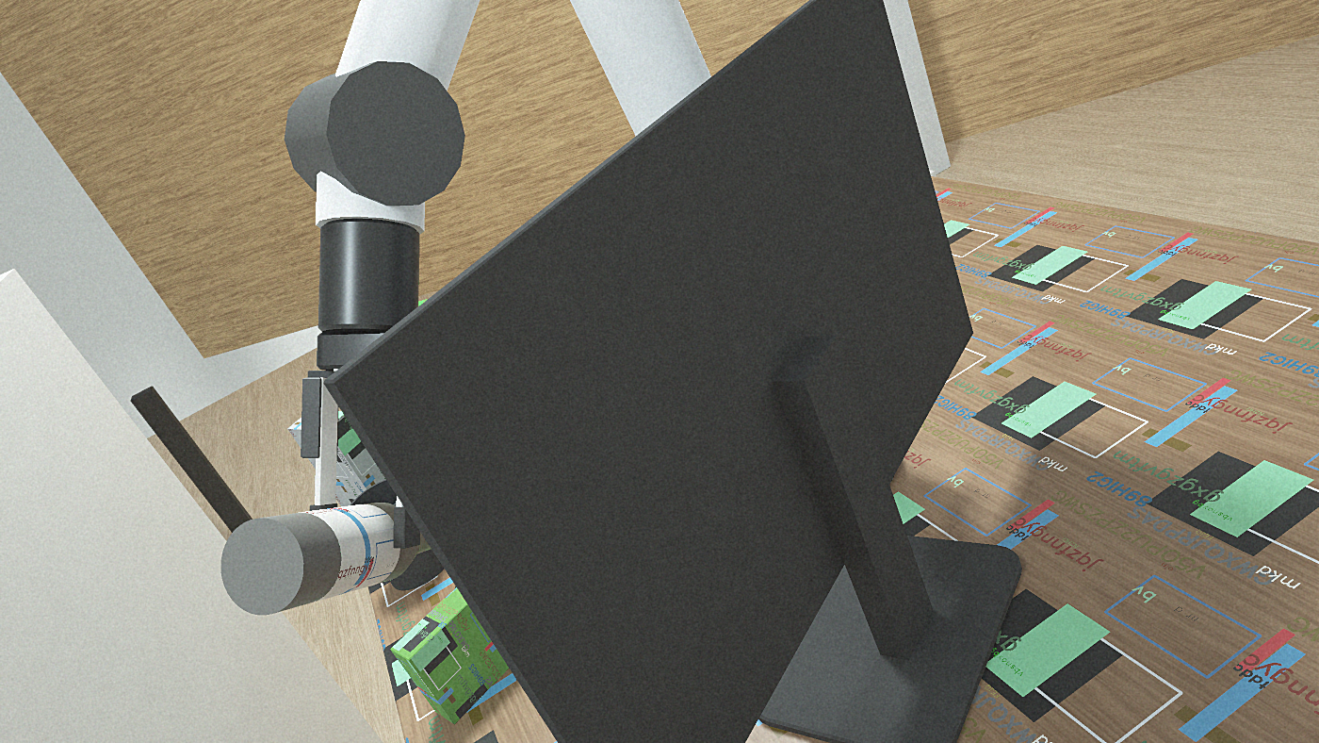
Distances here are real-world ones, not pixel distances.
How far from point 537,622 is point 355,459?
792mm

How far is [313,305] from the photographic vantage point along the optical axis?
18.821ft

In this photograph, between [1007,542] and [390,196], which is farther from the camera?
[1007,542]

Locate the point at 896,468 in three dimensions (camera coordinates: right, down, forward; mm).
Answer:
(198, 81, 785)

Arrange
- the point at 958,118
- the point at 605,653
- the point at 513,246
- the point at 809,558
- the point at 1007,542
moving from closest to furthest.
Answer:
1. the point at 513,246
2. the point at 605,653
3. the point at 809,558
4. the point at 1007,542
5. the point at 958,118

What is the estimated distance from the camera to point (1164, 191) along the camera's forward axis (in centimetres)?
317.2

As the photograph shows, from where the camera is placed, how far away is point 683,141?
56.7cm

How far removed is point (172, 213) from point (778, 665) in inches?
232.26

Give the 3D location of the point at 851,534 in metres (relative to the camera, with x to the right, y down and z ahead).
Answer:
(0.140, 0.119, 0.687)

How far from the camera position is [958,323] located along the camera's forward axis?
2.917ft

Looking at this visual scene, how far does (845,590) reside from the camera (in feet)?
2.724

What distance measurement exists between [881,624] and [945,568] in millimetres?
109

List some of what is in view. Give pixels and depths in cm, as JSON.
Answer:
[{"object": "monitor", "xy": [707, 419], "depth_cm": 58.3}]

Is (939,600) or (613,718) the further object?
(939,600)

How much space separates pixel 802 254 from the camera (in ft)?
2.204

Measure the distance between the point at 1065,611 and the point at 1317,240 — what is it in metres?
2.471

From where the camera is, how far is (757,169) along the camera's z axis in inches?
24.76

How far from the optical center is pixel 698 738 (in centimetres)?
57.3
